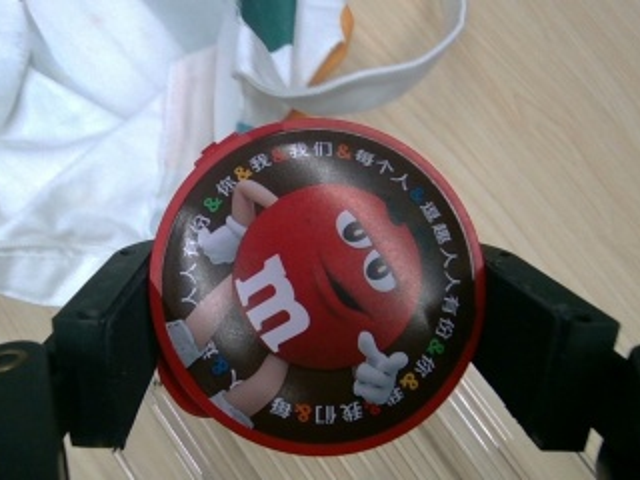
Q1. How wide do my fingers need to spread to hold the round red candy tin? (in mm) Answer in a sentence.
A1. I'd estimate 60 millimetres.

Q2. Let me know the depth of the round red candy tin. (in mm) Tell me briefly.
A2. 77 millimetres, roughly.

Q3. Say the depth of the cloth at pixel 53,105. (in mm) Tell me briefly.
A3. Somewhere near 245 millimetres.

